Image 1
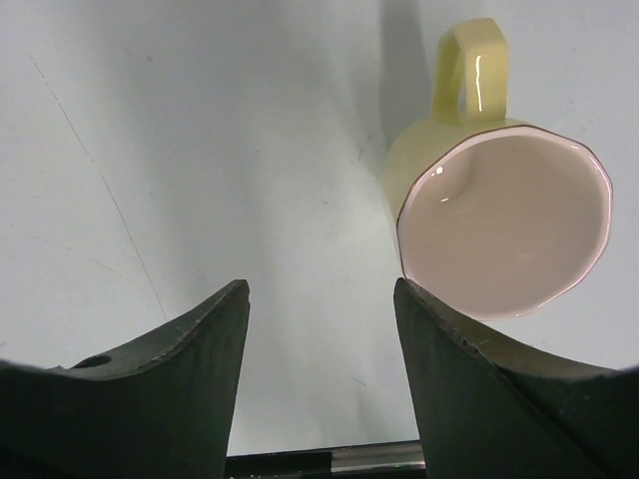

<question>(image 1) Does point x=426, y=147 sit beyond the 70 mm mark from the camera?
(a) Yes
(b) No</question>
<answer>a</answer>
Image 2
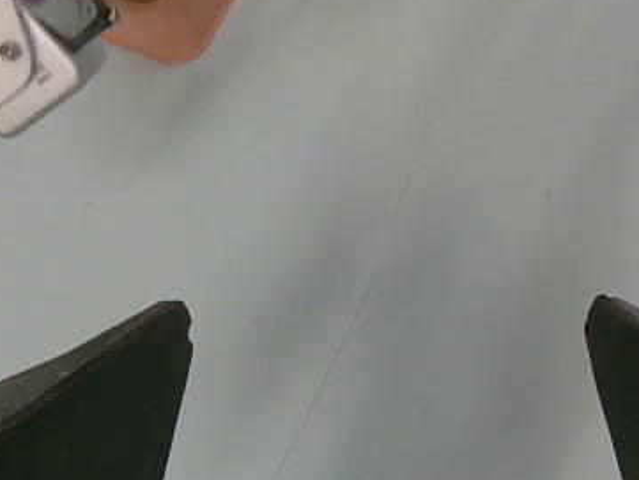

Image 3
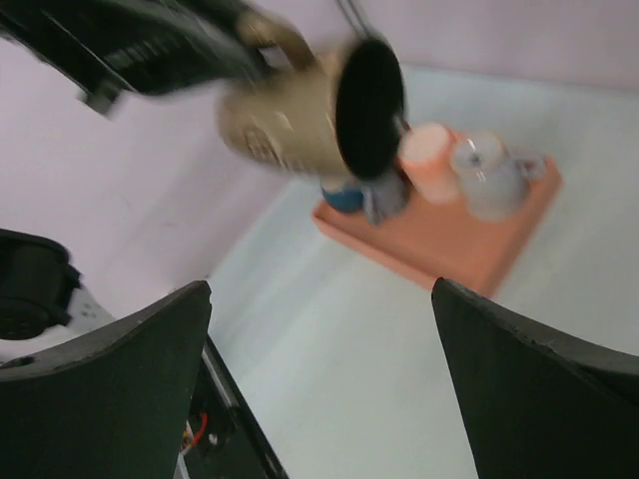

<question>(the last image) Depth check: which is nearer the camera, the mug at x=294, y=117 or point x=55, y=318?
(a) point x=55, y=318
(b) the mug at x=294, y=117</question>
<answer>b</answer>
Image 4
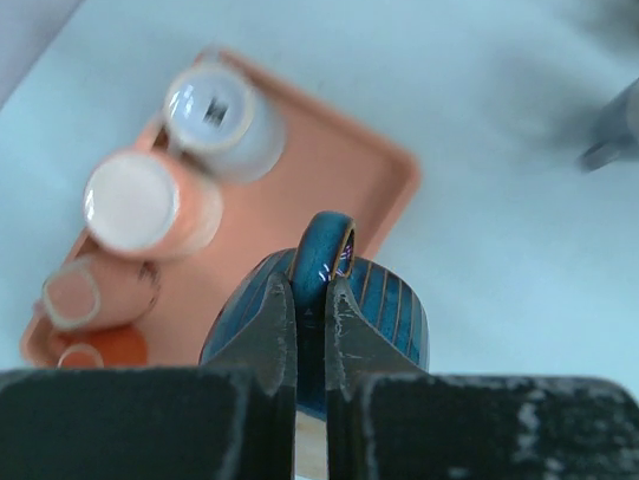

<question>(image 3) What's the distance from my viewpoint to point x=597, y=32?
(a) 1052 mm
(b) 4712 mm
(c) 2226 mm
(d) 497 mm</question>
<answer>d</answer>
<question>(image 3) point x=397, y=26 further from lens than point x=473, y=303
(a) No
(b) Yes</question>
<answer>b</answer>
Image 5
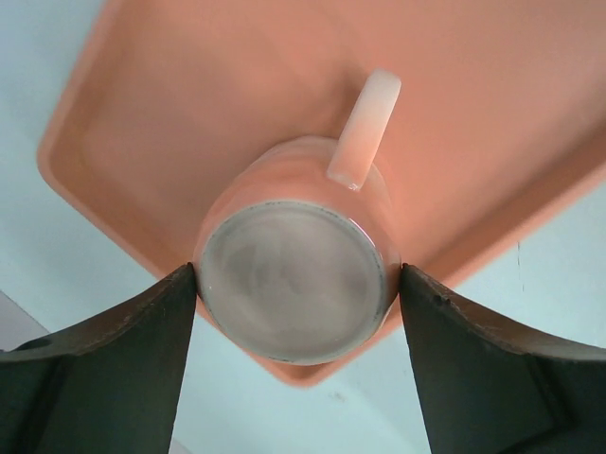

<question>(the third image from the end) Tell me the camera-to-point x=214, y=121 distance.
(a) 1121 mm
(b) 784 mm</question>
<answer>b</answer>
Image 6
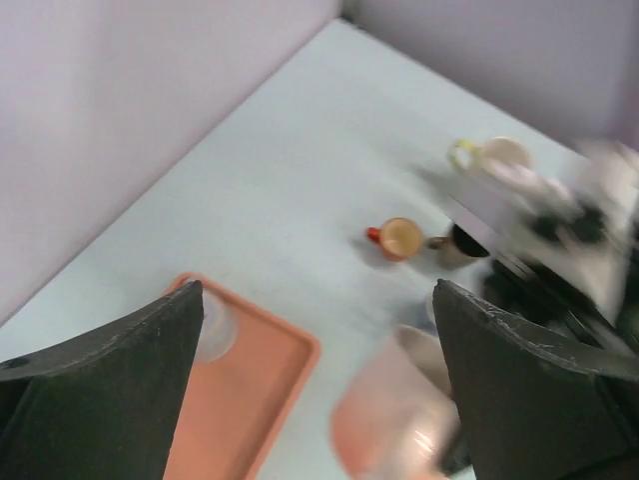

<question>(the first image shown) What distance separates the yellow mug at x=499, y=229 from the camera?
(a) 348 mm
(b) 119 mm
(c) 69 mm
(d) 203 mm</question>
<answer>d</answer>
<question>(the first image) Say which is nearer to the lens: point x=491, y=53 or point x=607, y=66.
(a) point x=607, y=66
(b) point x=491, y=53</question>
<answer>b</answer>
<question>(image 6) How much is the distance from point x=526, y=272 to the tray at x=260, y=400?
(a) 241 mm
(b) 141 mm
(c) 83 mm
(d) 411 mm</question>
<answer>d</answer>
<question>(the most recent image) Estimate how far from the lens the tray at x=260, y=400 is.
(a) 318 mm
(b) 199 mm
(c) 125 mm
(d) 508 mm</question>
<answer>d</answer>
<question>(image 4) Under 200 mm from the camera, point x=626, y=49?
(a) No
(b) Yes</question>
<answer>a</answer>
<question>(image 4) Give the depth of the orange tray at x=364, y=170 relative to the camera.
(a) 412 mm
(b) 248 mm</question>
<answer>a</answer>
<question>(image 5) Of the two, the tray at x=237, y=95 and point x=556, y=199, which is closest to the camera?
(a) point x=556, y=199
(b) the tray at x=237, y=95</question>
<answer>a</answer>
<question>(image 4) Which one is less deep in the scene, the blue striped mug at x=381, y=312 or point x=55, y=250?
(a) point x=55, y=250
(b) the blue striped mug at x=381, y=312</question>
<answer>b</answer>
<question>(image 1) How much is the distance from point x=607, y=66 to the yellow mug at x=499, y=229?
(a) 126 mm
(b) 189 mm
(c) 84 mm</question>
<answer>a</answer>
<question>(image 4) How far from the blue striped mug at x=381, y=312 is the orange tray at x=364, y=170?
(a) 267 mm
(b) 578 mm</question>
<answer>a</answer>
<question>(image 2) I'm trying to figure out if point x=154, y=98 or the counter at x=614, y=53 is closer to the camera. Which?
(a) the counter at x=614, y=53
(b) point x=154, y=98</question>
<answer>a</answer>
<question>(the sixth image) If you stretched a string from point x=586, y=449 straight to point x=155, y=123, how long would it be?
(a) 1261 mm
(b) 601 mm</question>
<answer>b</answer>
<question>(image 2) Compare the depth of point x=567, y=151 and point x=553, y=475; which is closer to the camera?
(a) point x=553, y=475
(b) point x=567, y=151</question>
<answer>a</answer>
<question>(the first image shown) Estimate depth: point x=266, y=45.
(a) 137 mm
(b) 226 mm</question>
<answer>b</answer>
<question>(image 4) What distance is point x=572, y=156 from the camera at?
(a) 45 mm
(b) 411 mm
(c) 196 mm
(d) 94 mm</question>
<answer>b</answer>
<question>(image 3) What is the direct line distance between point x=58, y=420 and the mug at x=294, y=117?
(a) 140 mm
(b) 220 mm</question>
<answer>a</answer>
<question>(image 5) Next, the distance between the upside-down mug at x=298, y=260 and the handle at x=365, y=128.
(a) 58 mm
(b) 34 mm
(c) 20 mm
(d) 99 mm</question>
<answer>a</answer>
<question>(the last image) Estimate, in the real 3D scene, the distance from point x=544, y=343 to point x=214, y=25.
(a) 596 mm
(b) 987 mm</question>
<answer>a</answer>
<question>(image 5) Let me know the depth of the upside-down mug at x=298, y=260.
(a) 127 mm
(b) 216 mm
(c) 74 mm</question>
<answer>a</answer>
